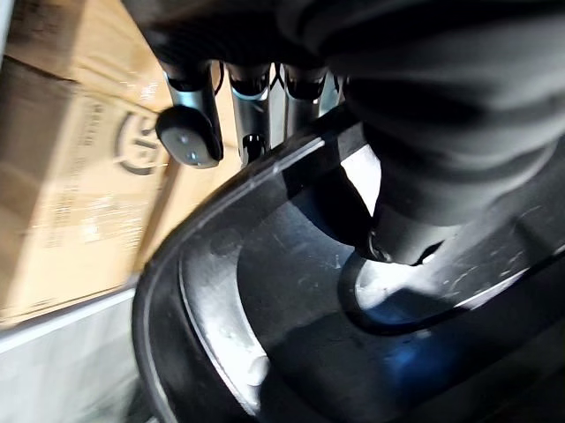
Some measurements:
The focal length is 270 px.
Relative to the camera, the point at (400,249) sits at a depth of 9.9 centimetres.
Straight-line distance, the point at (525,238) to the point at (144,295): 22.4 centimetres.
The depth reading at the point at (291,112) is 12.3 centimetres.
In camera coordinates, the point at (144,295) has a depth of 10.6 centimetres.
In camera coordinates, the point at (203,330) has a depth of 14.6 centimetres.
